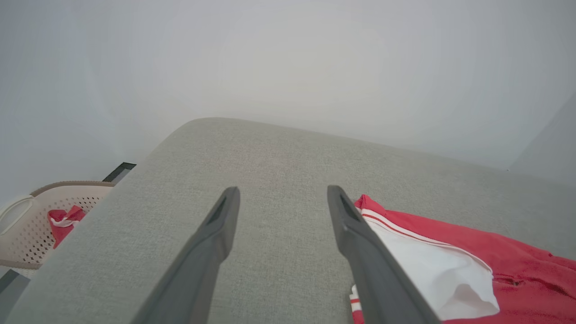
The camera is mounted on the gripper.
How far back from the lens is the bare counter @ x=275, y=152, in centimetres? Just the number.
42

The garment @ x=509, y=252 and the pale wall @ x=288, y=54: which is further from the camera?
pale wall

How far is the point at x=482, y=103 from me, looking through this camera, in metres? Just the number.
0.59

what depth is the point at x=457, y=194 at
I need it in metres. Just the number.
0.36

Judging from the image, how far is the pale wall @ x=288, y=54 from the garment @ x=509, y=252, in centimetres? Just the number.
56

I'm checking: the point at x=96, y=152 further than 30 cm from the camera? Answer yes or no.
Yes

